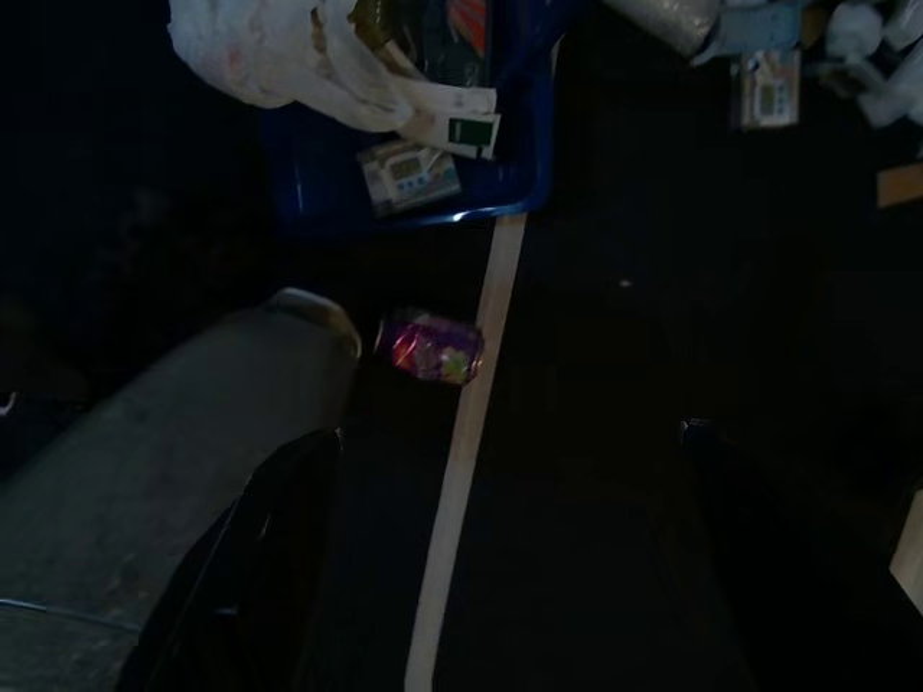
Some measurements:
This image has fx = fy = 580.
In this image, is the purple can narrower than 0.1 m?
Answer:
yes
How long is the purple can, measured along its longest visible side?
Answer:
approx. 0.104 m
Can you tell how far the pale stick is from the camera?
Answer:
approx. 0.639 m
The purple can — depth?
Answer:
approx. 0.562 m
